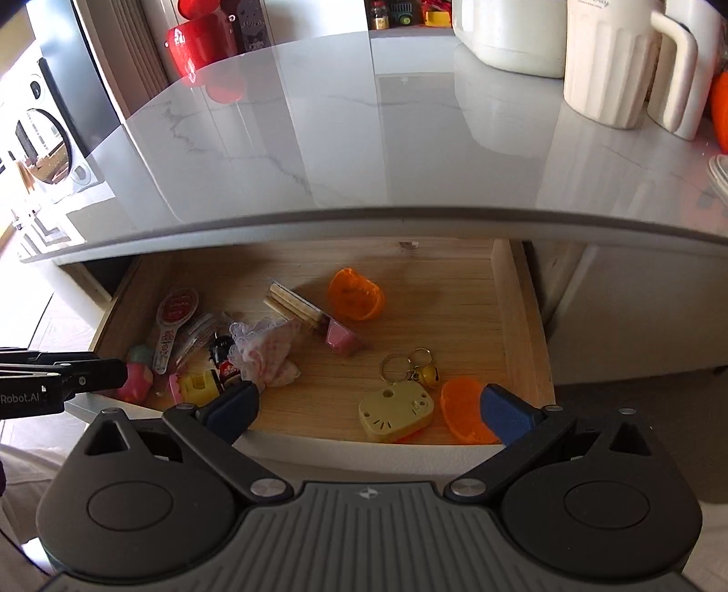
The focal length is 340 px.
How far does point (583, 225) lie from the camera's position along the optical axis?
0.16m

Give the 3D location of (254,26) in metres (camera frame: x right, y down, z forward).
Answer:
(-0.572, -1.396, 1.172)

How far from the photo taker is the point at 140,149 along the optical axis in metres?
0.29

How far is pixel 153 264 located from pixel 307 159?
26.7 centimetres

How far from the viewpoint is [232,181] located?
20.3cm

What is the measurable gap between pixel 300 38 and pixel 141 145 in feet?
4.38

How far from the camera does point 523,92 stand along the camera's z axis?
0.828 ft

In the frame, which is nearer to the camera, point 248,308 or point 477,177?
point 477,177

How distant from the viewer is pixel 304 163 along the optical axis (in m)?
0.20

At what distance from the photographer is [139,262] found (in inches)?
12.81

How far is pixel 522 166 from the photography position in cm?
17.9

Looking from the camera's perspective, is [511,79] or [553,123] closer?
[553,123]

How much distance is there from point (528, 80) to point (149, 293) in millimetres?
490

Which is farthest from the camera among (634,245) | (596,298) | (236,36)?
(236,36)

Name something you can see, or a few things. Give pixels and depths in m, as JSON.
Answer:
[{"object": "yellow cheese-shaped charm", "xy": [396, 412], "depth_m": 0.255}]

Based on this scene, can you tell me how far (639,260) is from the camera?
0.17m

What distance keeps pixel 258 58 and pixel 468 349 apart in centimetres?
59.1

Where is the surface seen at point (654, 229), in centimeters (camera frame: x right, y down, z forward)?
(17.4, -4.8, 14.8)
